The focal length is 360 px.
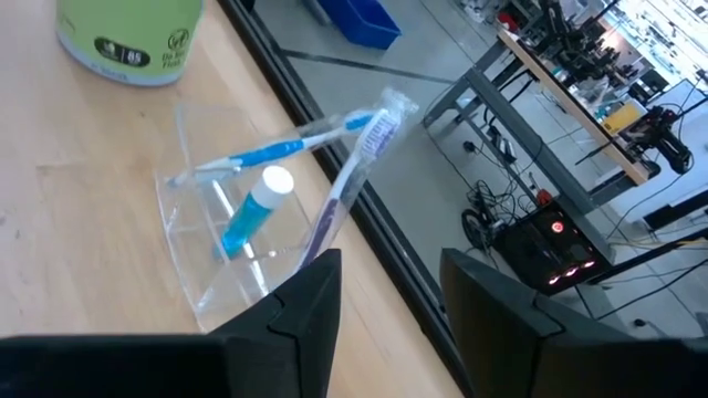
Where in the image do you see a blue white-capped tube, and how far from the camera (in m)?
(249,216), 0.253 m

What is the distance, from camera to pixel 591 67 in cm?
222.0

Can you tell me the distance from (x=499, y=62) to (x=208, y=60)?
267.9 centimetres

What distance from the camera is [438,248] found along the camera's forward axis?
195.7 centimetres

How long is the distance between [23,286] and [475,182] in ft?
8.933

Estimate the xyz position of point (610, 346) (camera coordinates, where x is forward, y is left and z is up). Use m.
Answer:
(0.045, -0.032, -0.018)

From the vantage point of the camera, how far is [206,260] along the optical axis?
0.918 ft

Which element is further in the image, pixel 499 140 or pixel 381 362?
pixel 499 140

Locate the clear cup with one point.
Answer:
(211, 278)

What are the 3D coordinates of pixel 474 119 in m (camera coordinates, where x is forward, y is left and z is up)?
(2.899, -0.964, 0.658)

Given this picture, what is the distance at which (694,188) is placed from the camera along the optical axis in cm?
372.9

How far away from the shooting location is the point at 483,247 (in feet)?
7.227

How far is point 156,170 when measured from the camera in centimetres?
30.0

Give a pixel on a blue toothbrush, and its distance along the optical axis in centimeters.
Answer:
(289, 146), 26.3 centimeters

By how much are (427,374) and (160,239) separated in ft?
0.866

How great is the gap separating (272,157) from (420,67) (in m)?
3.538

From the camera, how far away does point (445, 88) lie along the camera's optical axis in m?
3.596

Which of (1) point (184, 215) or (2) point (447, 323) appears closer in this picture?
(1) point (184, 215)

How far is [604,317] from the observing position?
7.573ft

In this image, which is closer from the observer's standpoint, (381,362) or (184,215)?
(184,215)
